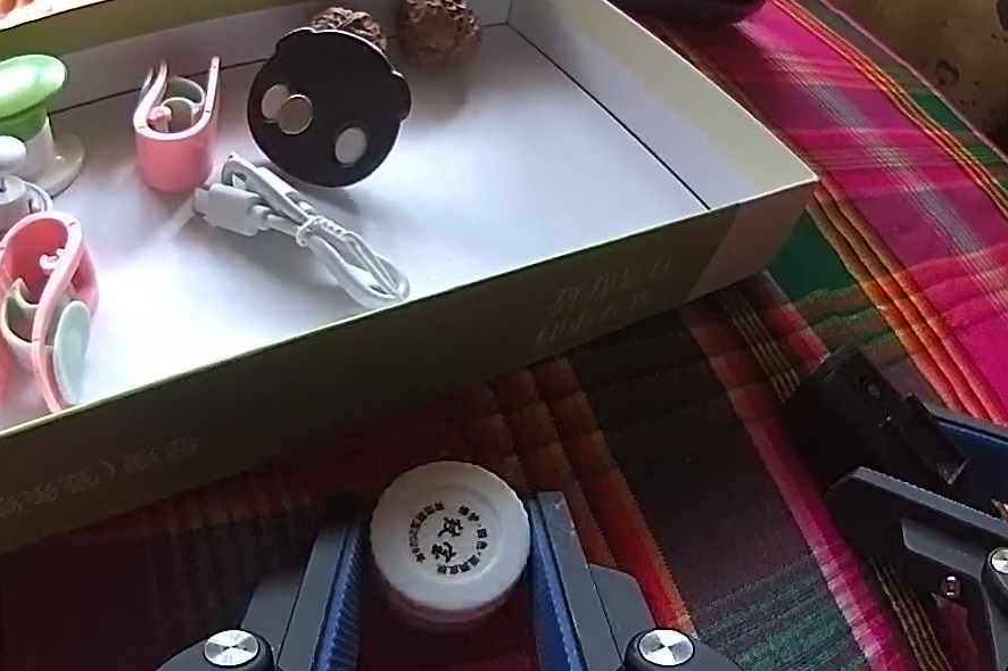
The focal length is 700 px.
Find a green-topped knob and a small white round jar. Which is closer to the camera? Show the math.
Green-topped knob: pixel (13, 97), depth ≈ 14.9 cm
Small white round jar: pixel (451, 535), depth ≈ 11.1 cm
Depths: 11.1 < 14.9
Closer: small white round jar
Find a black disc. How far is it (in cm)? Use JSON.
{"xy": [328, 122], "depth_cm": 17.6}
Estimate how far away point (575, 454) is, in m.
0.145
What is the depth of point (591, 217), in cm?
19.1
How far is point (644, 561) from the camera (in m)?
0.132
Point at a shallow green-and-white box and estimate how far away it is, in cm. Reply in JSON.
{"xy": [263, 392], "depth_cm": 11.2}
